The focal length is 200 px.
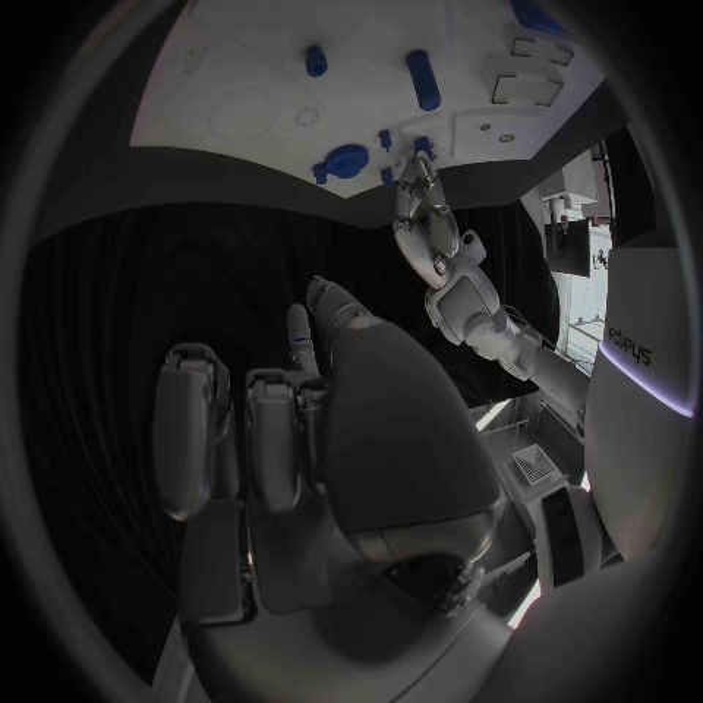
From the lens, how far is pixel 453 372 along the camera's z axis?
118.3cm

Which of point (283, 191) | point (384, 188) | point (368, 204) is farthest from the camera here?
point (368, 204)

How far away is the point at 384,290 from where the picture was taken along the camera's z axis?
3.444ft

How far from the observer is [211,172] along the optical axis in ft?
0.533

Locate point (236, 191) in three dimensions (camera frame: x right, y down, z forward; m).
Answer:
(-0.167, -0.191, 0.229)

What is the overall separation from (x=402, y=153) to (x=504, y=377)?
1.565 meters

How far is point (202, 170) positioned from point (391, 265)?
97.0 centimetres

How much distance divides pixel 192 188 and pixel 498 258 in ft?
5.376

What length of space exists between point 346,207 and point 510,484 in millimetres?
3088

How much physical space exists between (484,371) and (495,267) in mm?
611

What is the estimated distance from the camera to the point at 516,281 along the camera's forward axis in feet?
3.792

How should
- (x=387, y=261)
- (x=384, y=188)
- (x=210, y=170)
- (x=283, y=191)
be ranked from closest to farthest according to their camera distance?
(x=210, y=170), (x=283, y=191), (x=384, y=188), (x=387, y=261)

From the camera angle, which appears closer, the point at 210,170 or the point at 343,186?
the point at 210,170

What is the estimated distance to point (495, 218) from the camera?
1.034 metres

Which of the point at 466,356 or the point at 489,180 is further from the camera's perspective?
the point at 466,356

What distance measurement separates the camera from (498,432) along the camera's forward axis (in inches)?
92.05

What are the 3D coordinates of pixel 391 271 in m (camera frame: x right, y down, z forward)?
(0.239, -0.342, 1.020)

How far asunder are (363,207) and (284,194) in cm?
27.8

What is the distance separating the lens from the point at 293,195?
1.050 ft

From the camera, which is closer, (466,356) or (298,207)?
(298,207)

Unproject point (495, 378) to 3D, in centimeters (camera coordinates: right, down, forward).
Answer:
(110.9, 17.1, 122.2)

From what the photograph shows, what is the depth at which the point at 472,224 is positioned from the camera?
41.06 inches

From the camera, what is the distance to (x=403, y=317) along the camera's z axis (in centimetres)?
108.8
